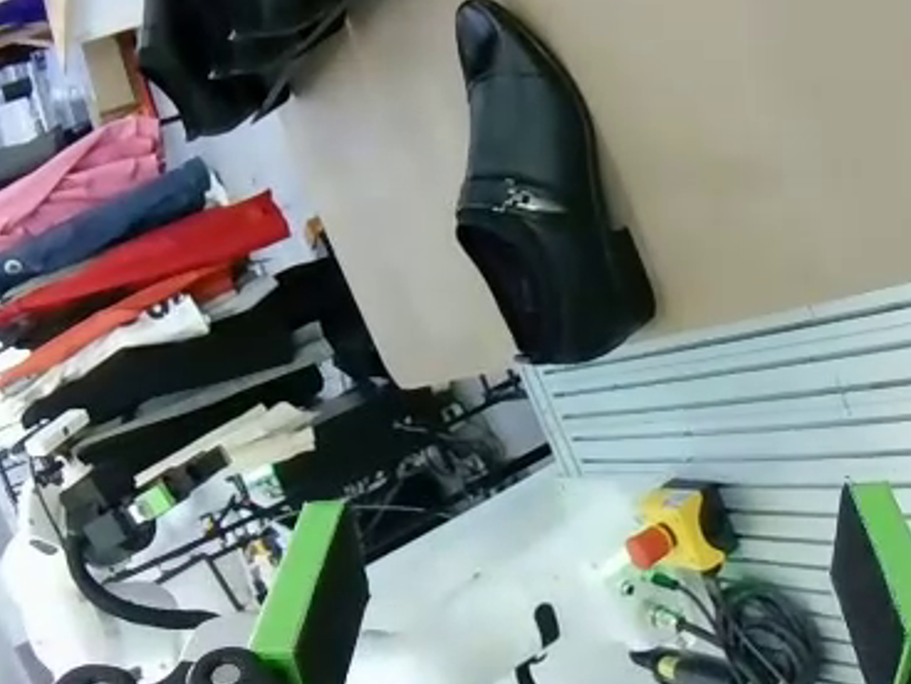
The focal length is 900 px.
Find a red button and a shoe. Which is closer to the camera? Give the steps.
Red button: pixel (652, 546), depth ~ 86.9 cm
Shoe: pixel (570, 286), depth ~ 59.5 cm
Depths: 59.5 < 86.9
Closer to the camera: shoe
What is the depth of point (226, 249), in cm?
207.9
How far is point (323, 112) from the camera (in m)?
0.99
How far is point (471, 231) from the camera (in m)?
0.63
